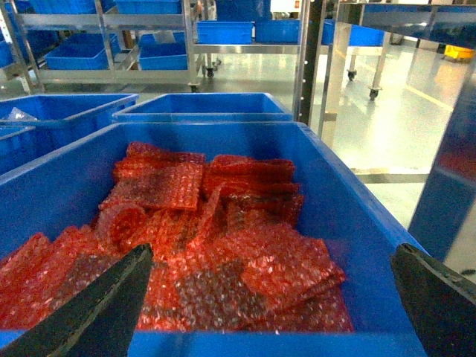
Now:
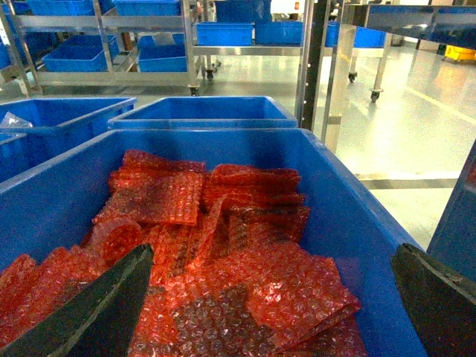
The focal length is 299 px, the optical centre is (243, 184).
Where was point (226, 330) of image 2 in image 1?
[223, 296]
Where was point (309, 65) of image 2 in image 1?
[305, 62]
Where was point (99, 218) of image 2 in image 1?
[105, 204]
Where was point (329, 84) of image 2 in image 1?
[326, 81]
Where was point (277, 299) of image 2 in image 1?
[269, 270]
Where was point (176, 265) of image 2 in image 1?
[178, 245]
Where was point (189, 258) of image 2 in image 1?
[189, 238]
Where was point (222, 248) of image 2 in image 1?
[220, 231]
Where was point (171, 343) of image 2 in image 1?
[173, 308]
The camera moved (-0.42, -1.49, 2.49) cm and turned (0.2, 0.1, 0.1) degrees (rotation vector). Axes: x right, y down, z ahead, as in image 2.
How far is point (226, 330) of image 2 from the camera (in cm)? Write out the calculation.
Match in image 1: (223, 296)
Lens distortion: small
With the camera's turn undone = (223, 296) rotated by (-0.2, -0.1, -0.1) degrees = (223, 297)
Shift in y = 297 - 330 = -33 px
Pixels from centre = 297 - 184 = 113 px
Depth = (focal length * move down - pixels from centre * move ahead) / shift = (299 * (-1.49) - 113 * 2.49) / (-33) = (-445.51 - 281.37) / (-33) = -726.88 / (-33) = 22.0 cm
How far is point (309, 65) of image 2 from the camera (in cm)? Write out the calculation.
Match in image 1: (305, 62)
Lens distortion: small
With the camera's turn undone = (305, 62) rotated by (-0.2, -0.1, -0.1) degrees = (304, 63)
Shift in x = 304 - 309 = -5 px, too small to triangulate
Estimated depth ≈ 74.8 cm
